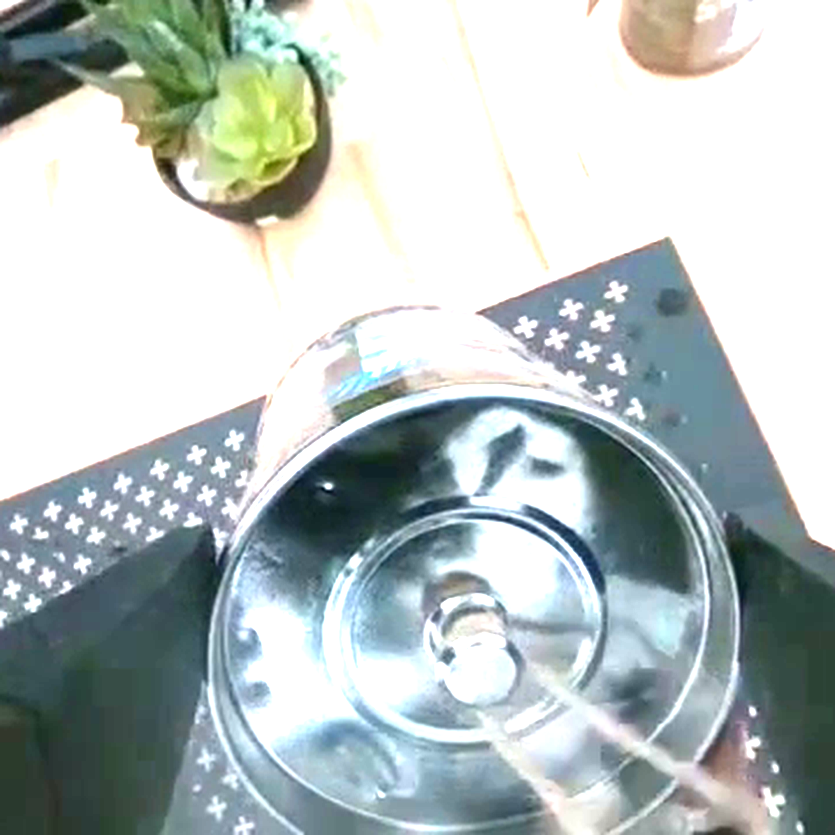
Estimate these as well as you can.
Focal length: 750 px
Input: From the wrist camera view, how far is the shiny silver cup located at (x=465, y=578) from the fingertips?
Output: around 7 mm
